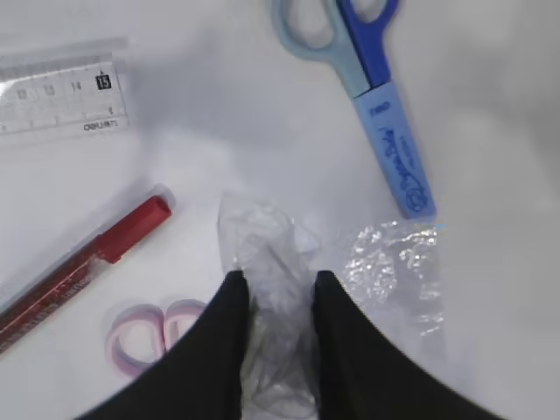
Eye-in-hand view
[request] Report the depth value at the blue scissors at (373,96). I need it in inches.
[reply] Approx. 7.1 inches.
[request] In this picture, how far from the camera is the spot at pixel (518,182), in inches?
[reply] Approx. 7.9 inches.
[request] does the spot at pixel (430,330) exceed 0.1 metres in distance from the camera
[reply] Yes.
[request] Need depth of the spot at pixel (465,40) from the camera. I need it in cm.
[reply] Approx. 18.2 centimetres.
